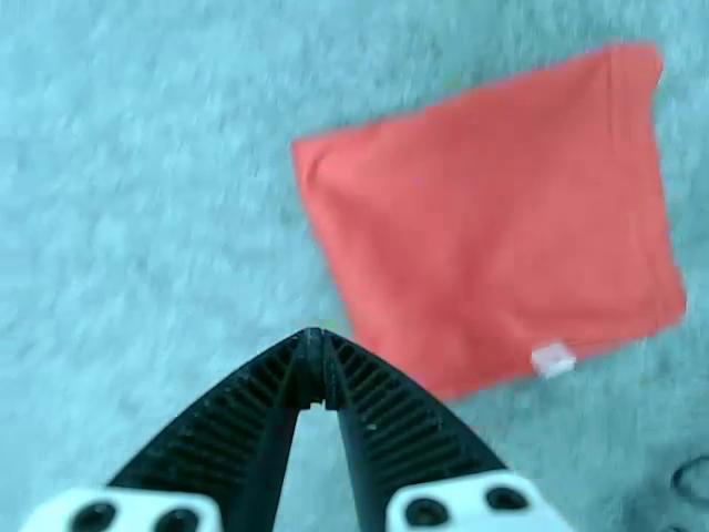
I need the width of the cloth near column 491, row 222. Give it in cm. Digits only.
17.5
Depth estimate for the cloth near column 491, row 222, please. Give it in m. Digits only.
0.260
